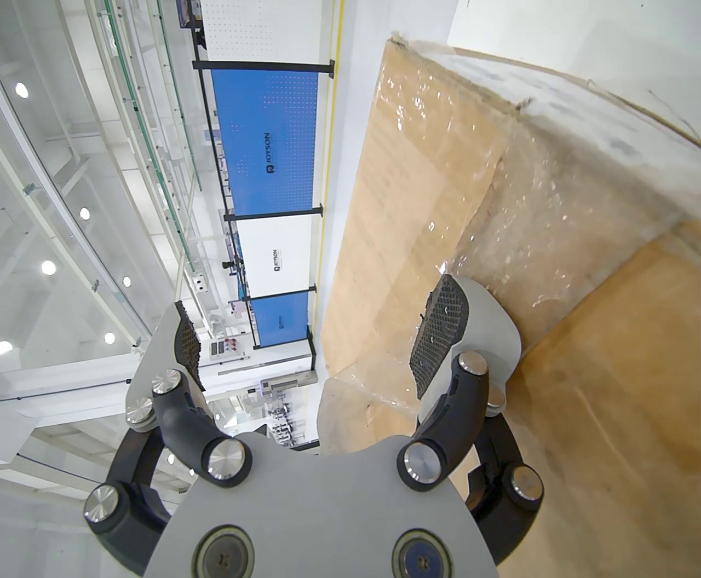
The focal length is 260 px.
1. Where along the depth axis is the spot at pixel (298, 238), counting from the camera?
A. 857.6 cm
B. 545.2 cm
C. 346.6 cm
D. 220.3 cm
C
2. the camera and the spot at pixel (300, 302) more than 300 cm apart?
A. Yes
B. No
A
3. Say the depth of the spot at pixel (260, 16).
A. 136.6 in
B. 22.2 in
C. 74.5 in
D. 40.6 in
C
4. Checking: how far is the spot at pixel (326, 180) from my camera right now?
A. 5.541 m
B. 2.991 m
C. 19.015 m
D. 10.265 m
B
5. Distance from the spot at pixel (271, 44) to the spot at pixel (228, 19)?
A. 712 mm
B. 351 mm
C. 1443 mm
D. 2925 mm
B
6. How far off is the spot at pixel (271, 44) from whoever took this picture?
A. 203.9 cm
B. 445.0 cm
A
